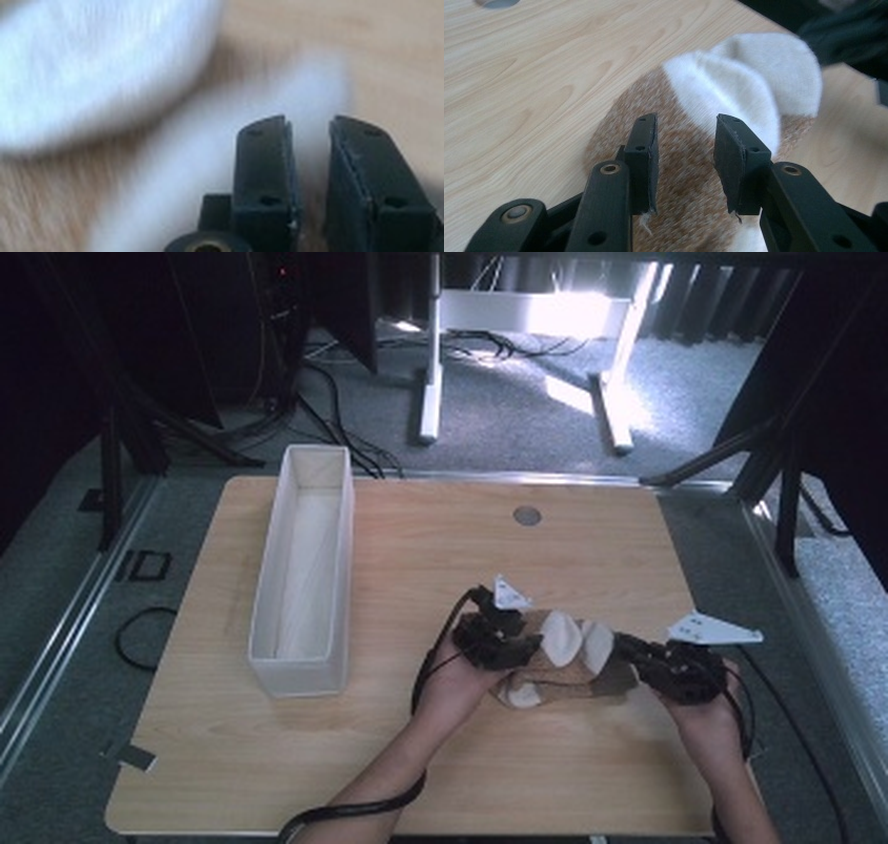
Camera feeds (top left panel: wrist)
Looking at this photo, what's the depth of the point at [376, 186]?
I'd estimate 3.0 in.
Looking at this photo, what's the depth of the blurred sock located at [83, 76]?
I'd estimate 5.1 in.
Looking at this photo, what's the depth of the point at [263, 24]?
I'd estimate 10.6 in.
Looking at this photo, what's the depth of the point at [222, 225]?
I'd estimate 3.3 in.
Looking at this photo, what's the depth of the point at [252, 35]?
I'd estimate 10.4 in.
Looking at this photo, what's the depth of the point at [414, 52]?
I'd estimate 9.7 in.
